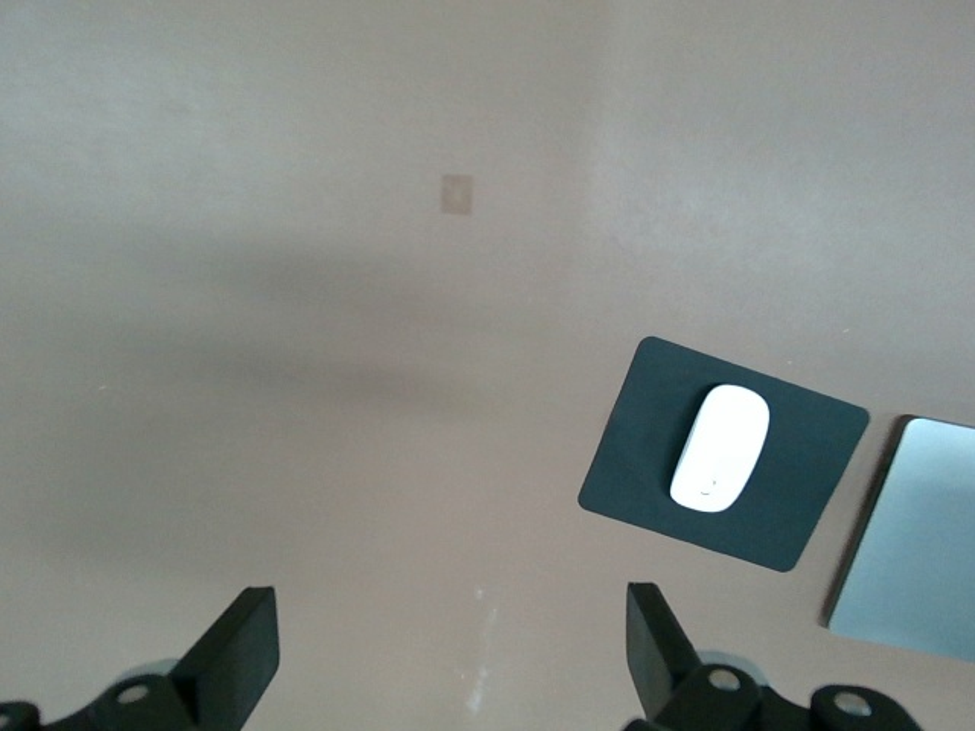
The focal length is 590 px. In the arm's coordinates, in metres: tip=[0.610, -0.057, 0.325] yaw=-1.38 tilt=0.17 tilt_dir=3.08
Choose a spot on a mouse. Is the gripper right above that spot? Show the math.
Mouse: pixel (725, 440)
Spot straight below the gripper: (496, 346)
Gap right in the picture ≈ 0.183 m
Gap up in the picture ≈ -0.073 m
Picture right, in the arm's axes = (cos(yaw), sin(yaw)) = (cos(-1.38), sin(-1.38)) = (0.190, -0.982)
Picture up, in the arm's axes = (-sin(yaw), cos(yaw)) = (0.982, 0.190)
Move = gap right × picture right + gap up × picture up = 0.183 × (0.190, -0.982) + (-0.073) × (0.982, 0.190) = (-0.037, -0.194) m
Target = tip + move = (0.610, -0.057) + (-0.037, -0.194) = (0.573, -0.251) m
Length of the move = √((-0.037)² + (-0.194)²) = 0.197 m
Lined up (within 0.02 m)? 0.197 ≥ 0.02, so no
